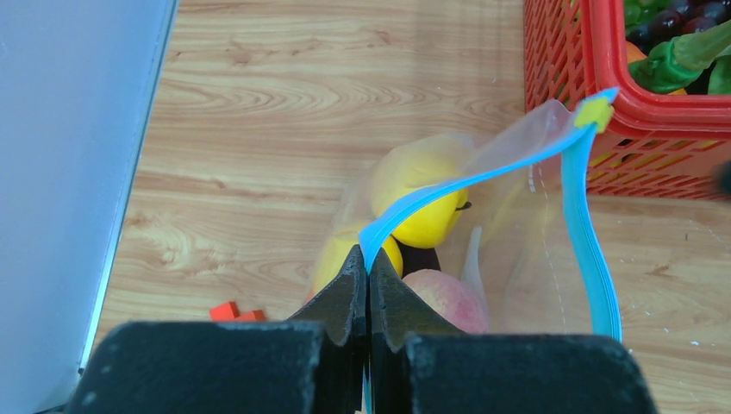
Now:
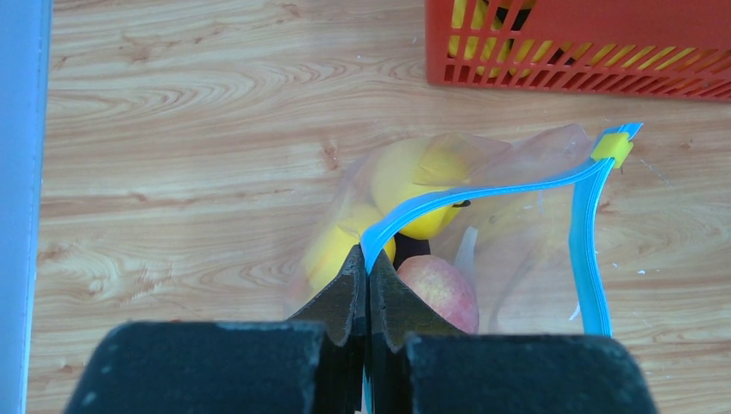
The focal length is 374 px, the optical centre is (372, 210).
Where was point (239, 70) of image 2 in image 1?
[327, 84]
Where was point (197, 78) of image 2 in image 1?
[288, 86]
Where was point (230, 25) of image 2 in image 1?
[325, 43]
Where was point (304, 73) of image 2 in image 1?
[386, 96]
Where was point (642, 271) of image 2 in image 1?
[695, 342]
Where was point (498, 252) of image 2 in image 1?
[546, 294]
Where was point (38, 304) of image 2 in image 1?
[118, 263]
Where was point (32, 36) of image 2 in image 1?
[156, 31]
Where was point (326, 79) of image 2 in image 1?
[405, 104]
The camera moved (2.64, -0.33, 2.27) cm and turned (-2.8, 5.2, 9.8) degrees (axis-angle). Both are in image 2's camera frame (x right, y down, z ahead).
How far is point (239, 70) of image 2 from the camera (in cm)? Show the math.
Same point in image 1: (327, 84)
Lens distortion: small
Without the rotation = (327, 84) rotated by (2.8, -5.2, -9.8) degrees = (268, 74)
Parallax in x = 268 − 239 = 29 px
Pixels from centre = 268 − 372 = -104 px
Depth = (focal length × move right − pixels from centre × move ahead) ÷ parallax = (374 × 2.64 − (-104) × 2.27) ÷ 29 = (987.36 − (-236.08)) ÷ 29 = 1223.44 ÷ 29 = 42.2 cm
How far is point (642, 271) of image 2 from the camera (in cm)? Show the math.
Same point in image 1: (695, 342)
Lens distortion: small
Without the rotation = (695, 342) rotated by (2.8, -5.2, -9.8) degrees = (651, 264)
Parallax in x = 651 − 642 = 9 px, too small to triangulate
Estimated depth ≈ 36.2 cm
